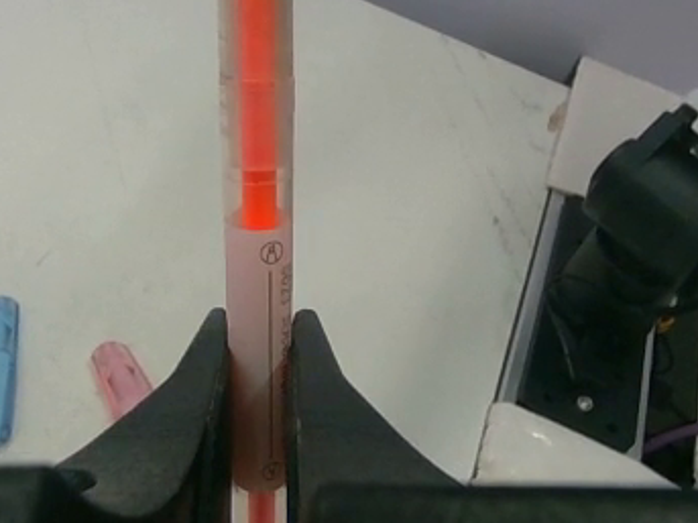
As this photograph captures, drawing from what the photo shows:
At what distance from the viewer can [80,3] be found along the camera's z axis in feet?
1.994

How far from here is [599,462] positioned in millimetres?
455

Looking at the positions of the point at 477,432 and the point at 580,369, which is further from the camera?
the point at 580,369

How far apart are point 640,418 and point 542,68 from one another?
38.1 cm

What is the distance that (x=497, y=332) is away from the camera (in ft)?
1.667

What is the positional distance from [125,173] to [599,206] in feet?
0.961

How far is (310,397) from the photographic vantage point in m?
0.100

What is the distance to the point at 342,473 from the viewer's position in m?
0.078

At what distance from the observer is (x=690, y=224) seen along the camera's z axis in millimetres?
410

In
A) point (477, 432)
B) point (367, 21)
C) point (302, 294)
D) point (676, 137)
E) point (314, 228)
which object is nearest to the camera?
point (676, 137)

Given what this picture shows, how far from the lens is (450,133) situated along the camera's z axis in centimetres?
62.3

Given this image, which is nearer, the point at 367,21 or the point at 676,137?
the point at 676,137

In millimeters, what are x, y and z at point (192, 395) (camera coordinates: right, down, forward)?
(-20, 17, 100)

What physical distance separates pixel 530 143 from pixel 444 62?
0.108 m

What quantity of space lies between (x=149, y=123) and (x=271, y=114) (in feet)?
1.515

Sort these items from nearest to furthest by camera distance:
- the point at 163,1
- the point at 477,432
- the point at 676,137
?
the point at 676,137
the point at 477,432
the point at 163,1

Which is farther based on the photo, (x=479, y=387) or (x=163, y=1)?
(x=163, y=1)

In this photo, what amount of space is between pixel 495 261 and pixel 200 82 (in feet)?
0.830

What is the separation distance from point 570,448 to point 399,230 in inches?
6.98

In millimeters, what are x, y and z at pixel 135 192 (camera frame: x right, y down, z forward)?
(-138, -45, 503)

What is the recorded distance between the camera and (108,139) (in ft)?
1.723

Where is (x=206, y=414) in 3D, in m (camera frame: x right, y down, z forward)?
(-0.017, 0.018, 0.095)

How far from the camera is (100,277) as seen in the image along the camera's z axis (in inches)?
17.92
